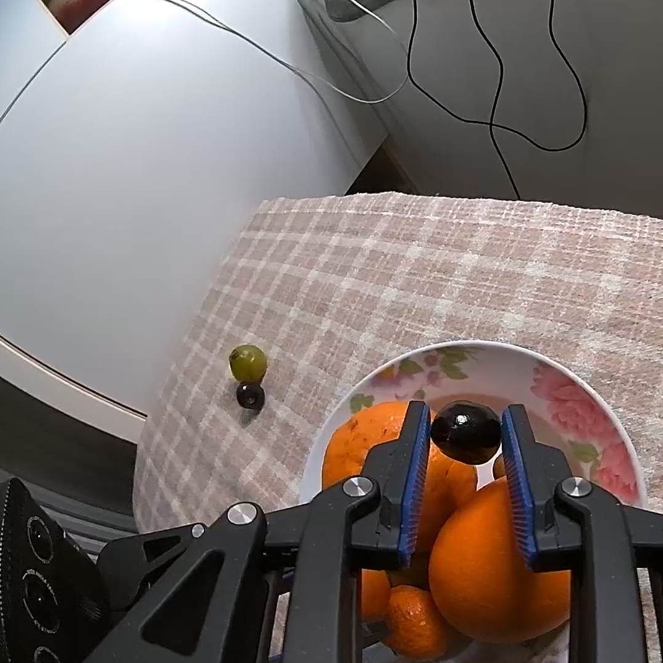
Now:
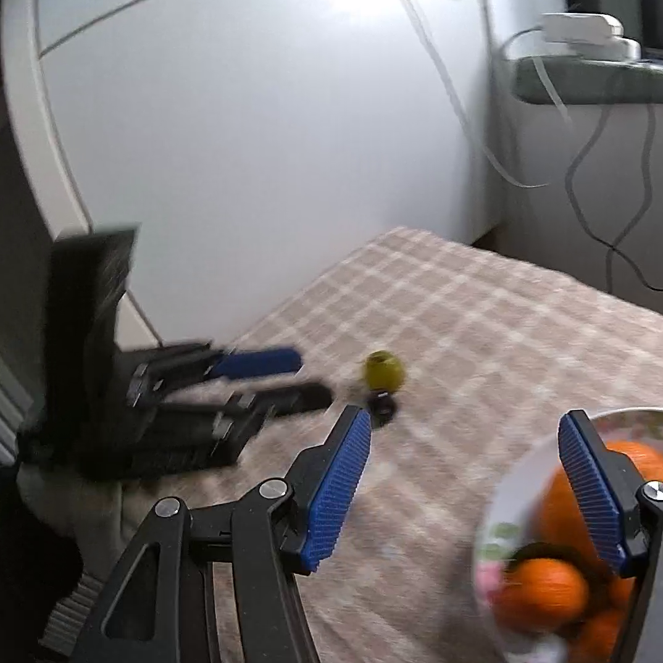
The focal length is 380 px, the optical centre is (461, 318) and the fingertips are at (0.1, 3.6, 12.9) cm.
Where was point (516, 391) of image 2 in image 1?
[345, 345]
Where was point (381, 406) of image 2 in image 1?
[247, 397]
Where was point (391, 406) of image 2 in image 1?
[257, 394]
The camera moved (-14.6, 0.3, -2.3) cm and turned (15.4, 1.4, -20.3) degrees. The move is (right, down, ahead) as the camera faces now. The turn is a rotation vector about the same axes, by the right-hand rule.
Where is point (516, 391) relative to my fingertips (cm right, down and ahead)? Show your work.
Same point in image 1: (345, 345)
Lens distortion: small
Corrected for the turn = (345, 345) rotated by (-15.4, -1.4, 20.3) degrees = (309, 403)
Shift in x = 309 - 516 = -207 px
Pixels from centre = 309 - 461 = -152 px
Depth = (focal length * move right - pixels from centre * move ahead) / shift = (380 * (-14.6) - (-152) * (-2.3)) / (-207) = (-5548 - 349.6) / (-207) = -5897.6 / (-207) = 28.5 cm
Right of the camera = (x - centre x) * depth / focal length = (516 - 461) * 28.5 / 380 = 4.1 cm
Down from the camera = (y - centre y) * depth / focal length = (391 - 318) * 28.5 / 380 = 5.5 cm
Offset = (right, down, depth) - fingertips = (4.1, 5.5, 28.5) - (0.1, 3.6, 12.9) = (4.0, 1.9, 15.6) cm
Is that point where the fingertips would close? no
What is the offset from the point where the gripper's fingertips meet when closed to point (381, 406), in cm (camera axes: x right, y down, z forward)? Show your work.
Same point in image 1: (247, 397)
Lens distortion: too large to triangulate
Estimated depth ≈ 26.6 cm
Right of the camera ≈ -5.8 cm
Down from the camera ≈ 6.4 cm
Offset = (right, down, depth) - fingertips = (-5.8, 6.4, 26.6) - (0.1, 3.6, 12.9) = (-5.9, 2.8, 13.7) cm
Is that point where the fingertips would close? no
